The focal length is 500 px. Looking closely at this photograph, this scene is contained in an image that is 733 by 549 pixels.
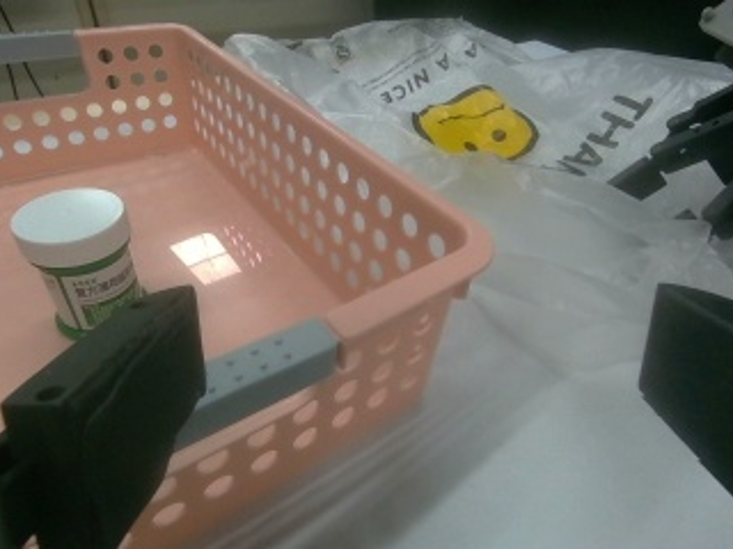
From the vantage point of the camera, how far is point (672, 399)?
8.5 centimetres

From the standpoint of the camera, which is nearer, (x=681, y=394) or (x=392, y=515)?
(x=681, y=394)

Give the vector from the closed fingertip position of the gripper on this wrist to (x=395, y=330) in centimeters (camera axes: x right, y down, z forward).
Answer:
(-0.2, 1.0, 4.1)

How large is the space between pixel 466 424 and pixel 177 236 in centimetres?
18.9

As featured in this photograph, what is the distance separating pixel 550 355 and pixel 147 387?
0.202m

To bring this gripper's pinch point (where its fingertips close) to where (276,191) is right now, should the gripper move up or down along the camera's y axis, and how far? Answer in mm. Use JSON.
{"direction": "up", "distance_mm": 53}

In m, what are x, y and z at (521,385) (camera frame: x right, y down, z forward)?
(0.069, 0.049, 0.219)

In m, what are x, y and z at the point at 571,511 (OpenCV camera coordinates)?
(0.074, 0.086, 0.178)

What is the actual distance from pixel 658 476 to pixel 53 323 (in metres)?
0.266

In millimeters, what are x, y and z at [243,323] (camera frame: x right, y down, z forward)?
(-58, 24, 238)

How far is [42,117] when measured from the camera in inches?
12.11

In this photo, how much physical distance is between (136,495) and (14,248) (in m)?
0.259

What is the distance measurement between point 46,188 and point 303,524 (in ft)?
0.880

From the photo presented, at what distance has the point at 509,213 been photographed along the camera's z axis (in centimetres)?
32.4

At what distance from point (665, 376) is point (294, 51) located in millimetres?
376

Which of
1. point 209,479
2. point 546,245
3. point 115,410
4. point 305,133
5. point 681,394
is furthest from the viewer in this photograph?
point 546,245

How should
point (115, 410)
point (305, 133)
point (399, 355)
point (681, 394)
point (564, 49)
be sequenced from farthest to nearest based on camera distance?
point (564, 49) → point (305, 133) → point (399, 355) → point (681, 394) → point (115, 410)

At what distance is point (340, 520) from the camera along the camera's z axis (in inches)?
6.74

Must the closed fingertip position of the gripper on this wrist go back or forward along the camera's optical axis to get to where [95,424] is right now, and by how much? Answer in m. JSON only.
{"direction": "back", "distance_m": 0.056}

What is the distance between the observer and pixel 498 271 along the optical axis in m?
0.277

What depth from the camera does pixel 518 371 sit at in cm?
22.5

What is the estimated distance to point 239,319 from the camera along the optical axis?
240 mm

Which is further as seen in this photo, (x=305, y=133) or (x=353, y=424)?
(x=305, y=133)

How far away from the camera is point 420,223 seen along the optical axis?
0.180m

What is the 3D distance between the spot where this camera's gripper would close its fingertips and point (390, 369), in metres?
0.063

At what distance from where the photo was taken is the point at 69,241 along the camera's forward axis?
0.186 metres

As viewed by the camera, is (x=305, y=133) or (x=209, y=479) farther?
(x=305, y=133)
